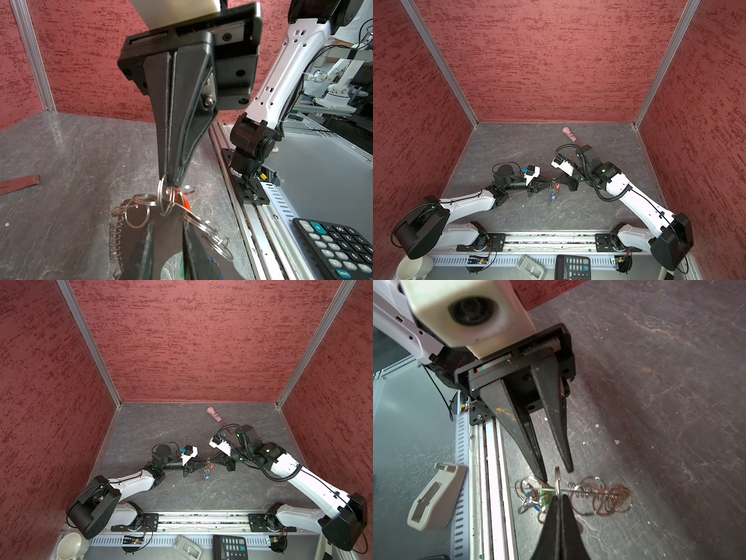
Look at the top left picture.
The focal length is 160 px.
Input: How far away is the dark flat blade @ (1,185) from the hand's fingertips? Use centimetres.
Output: 42.9 cm.
